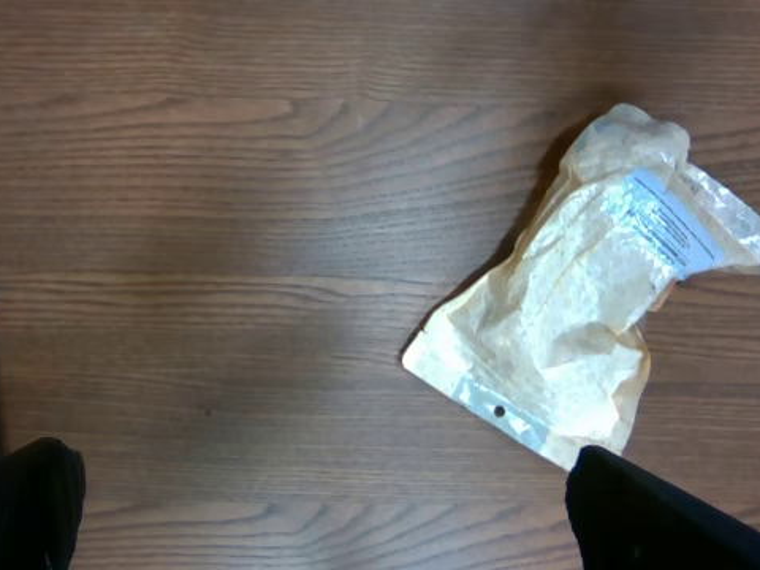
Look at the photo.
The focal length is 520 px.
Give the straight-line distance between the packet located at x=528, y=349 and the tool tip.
About 27.2 cm.
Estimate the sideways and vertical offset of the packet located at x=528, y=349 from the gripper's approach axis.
13.4 cm right / 11.0 cm down.
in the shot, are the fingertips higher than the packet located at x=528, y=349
No.
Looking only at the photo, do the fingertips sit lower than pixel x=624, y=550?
No.
